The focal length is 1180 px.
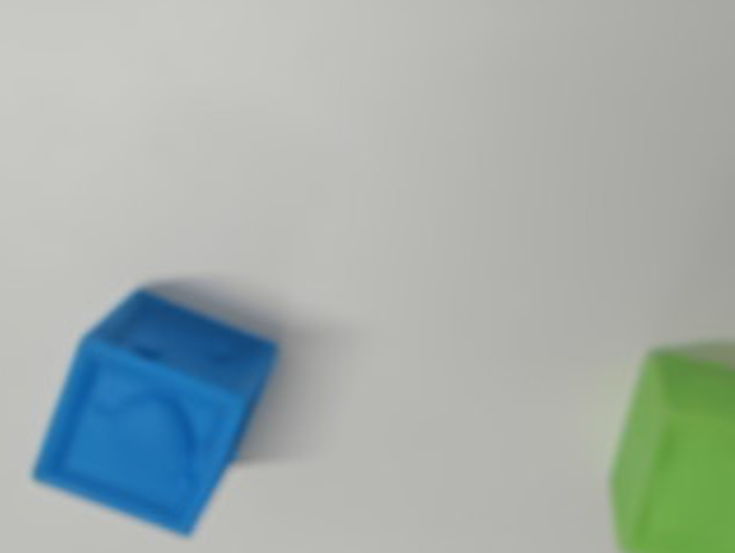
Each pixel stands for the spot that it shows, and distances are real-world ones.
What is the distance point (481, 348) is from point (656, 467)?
0.080 meters

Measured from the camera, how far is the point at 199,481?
397mm

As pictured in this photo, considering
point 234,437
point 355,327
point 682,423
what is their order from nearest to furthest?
point 682,423, point 234,437, point 355,327

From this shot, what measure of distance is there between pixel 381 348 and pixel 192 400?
0.074 m

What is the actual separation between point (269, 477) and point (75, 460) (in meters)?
0.077

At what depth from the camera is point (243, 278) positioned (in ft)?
1.406

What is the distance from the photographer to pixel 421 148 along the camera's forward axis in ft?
1.331

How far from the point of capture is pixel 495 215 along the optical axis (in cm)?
40.9

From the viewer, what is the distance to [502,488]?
1.440ft

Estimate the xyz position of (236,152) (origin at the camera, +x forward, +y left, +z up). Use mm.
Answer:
(415, 44, 42)

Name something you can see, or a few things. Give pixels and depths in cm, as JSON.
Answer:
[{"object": "green cube", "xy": [715, 463], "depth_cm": 37.1}, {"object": "blue cube", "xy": [157, 411], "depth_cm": 39.1}]

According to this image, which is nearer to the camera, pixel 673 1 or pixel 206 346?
pixel 673 1

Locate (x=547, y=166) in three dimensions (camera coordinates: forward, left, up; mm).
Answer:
(401, -61, 38)

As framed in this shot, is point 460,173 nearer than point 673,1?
No

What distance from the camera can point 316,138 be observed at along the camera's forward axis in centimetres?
41.0

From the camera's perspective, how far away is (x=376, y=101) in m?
0.403

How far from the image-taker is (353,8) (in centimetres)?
39.5

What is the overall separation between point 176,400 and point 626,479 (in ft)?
0.507
